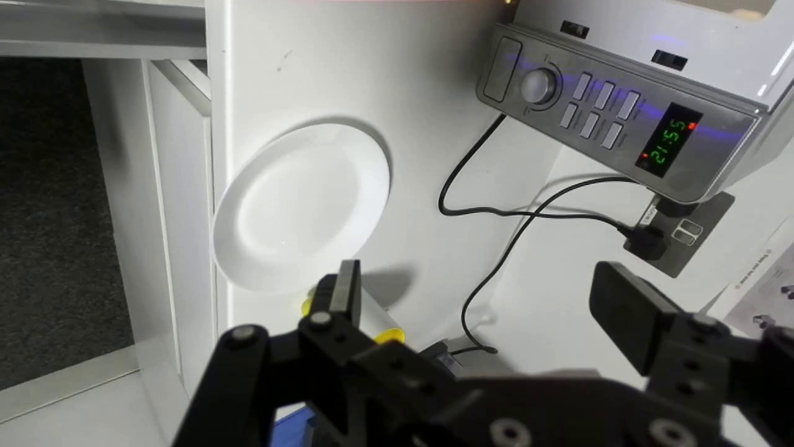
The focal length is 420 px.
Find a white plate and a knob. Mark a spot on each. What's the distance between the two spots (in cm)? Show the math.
White plate: pixel (301, 205), depth ≈ 41.8 cm
Knob: pixel (538, 84), depth ≈ 39.8 cm
Offset in the image plane ≈ 25.3 cm
Depth offset = 41.8 - 39.8 = 2.0 cm
Distance = sqrt(offset in the image plane^2 + depth offset^2) = sqrt(25.3^2 + 2.0^2) = 25.4 cm
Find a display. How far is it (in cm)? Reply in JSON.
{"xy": [679, 121], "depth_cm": 32.8}
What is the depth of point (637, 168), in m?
0.355
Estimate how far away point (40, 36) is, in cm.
33.2
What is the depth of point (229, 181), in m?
0.352
